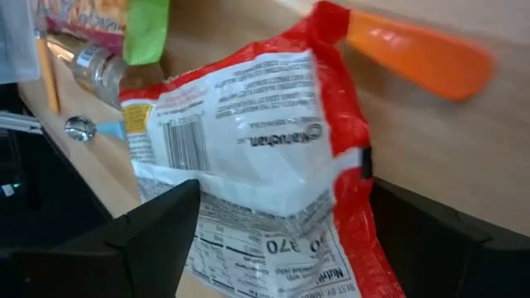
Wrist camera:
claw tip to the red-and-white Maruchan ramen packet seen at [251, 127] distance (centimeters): 3.7
